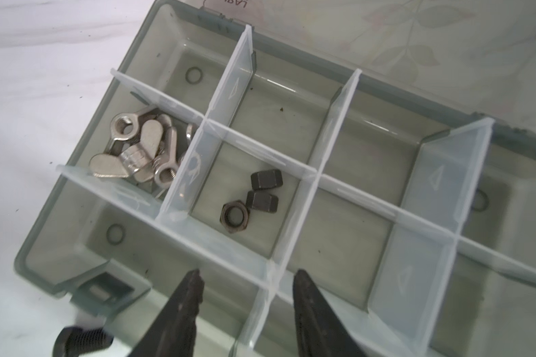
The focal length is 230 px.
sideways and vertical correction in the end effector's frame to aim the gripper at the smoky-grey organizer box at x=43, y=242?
It's 13.1 cm left and 3.0 cm down in the gripper's frame.
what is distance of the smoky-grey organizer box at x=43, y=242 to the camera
Roughly 15.1 cm from the viewpoint.
